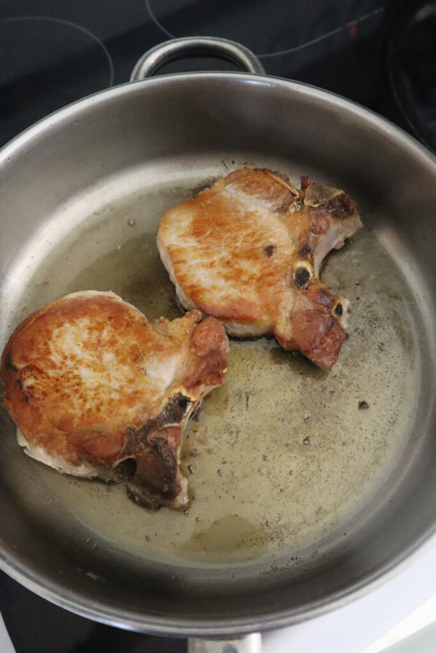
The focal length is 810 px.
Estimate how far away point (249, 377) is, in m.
0.525
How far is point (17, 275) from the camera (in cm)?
56.9
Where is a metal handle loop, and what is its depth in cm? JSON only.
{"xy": [195, 51], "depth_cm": 57.0}
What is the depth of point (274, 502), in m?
0.498
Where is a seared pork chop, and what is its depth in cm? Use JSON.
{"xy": [262, 257], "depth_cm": 52.3}
